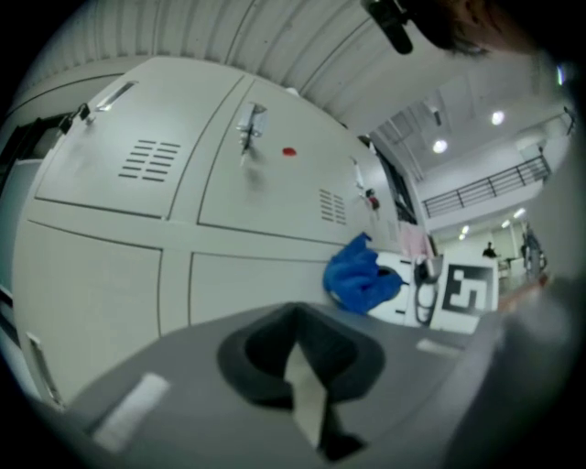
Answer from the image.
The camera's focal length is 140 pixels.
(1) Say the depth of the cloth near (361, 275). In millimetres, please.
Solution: ~140 mm
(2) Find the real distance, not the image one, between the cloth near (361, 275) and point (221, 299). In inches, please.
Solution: ~5.9 in
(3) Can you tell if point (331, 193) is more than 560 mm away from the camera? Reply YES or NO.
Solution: NO
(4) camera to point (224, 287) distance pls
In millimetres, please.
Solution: ~129 mm
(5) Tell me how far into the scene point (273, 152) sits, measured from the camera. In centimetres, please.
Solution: ~20.7 cm
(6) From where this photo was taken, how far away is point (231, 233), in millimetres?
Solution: ~146 mm
